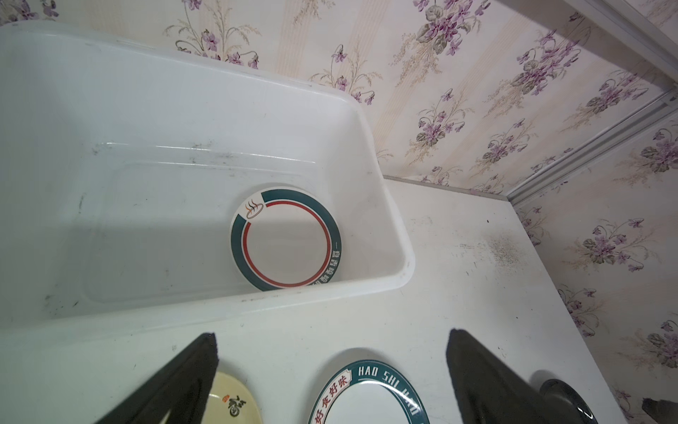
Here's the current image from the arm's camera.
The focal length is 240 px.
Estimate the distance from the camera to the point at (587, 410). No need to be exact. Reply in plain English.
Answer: The distance from the camera to the point at (587, 410) is 17 inches.
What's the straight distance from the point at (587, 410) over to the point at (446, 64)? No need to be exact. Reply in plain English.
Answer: Measured in 3D, the distance from the point at (587, 410) to the point at (446, 64) is 25 inches.
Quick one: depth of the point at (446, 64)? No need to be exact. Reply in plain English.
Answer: The point at (446, 64) lies at roughly 17 inches from the camera.
